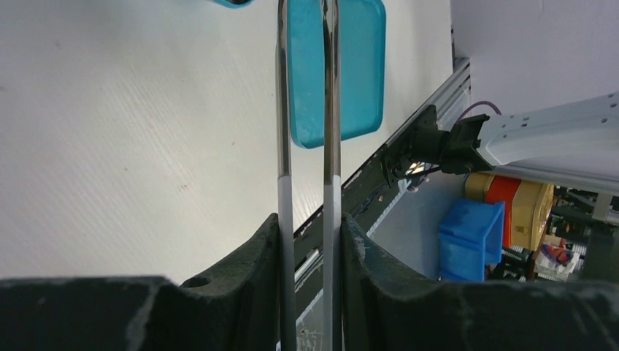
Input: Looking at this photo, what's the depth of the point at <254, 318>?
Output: 2.5 in
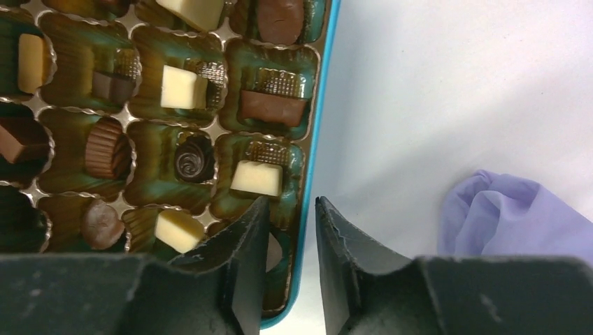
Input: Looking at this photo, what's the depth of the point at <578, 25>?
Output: 6.8 in
